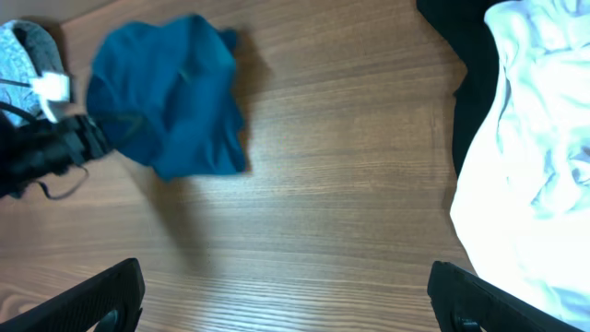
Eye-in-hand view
the blue knit fabric near x=162, y=65 distance from fingertips = 16 inches
